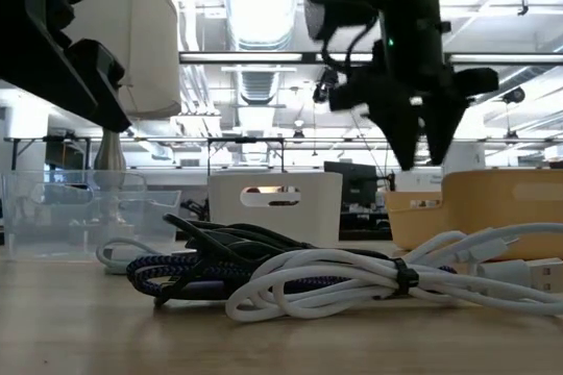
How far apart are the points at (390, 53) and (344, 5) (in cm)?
6.9
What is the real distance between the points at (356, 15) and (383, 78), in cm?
7.4
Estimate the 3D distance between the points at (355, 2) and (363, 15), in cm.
1.7
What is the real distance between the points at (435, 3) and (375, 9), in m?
0.05
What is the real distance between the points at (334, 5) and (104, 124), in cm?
23.2
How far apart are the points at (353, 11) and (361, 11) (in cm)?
0.8
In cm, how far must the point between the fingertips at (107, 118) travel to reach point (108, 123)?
2.5
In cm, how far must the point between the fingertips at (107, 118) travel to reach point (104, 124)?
2.6
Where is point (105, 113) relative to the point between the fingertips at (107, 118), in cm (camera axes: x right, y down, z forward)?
-1.2, -0.9, 2.4
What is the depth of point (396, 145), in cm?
35.3
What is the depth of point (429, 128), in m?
0.38
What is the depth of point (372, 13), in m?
0.33
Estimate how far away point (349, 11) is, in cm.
32.3
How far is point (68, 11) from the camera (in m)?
0.25
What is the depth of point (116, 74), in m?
0.31
